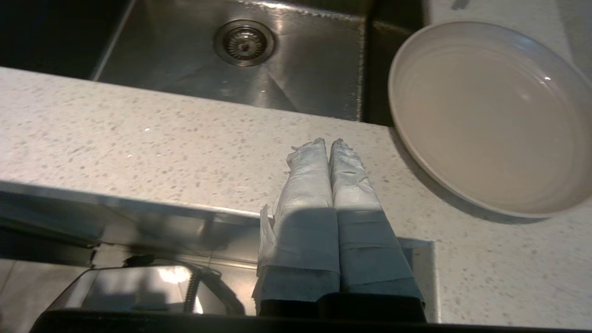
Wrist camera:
In camera coordinates, the surface at x=440, y=317 has a depth of 22 cm.
In camera coordinates, the surface at x=408, y=238 has a depth of 24 cm.
In camera coordinates, the surface at x=408, y=237 has a depth of 24 cm.
In camera coordinates, the surface at x=324, y=132 has a depth of 27 cm.
The vector from the surface at x=408, y=237 to the surface at x=324, y=132 has a length of 11 cm.
